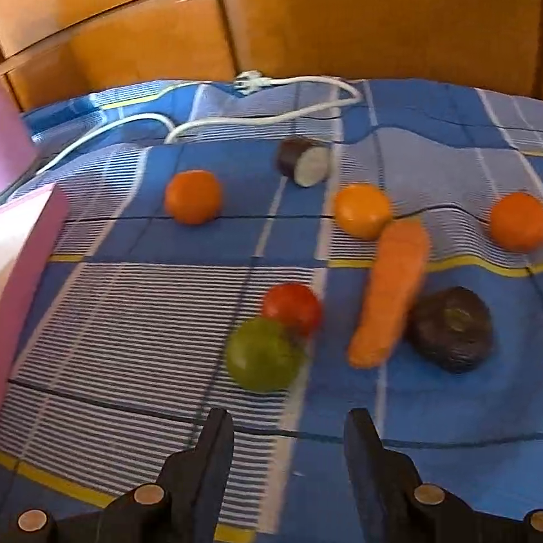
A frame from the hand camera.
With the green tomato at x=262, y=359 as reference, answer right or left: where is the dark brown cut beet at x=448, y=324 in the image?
right
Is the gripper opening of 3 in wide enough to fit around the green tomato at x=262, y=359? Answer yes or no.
yes
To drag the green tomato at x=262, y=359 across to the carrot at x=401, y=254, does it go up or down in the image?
up
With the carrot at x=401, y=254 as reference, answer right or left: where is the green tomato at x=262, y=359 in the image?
left
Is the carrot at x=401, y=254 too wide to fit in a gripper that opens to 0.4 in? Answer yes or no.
yes
